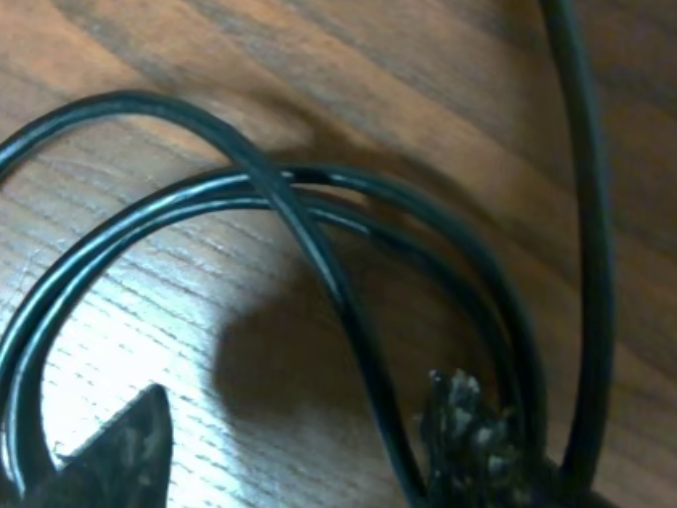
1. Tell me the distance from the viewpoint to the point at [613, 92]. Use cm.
~11.4 cm
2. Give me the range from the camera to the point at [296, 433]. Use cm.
~11.4 cm
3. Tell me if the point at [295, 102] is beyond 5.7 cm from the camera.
yes
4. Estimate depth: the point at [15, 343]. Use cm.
~10.6 cm
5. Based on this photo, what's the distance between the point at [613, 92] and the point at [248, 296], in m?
~0.088 m
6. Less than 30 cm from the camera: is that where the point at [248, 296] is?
yes
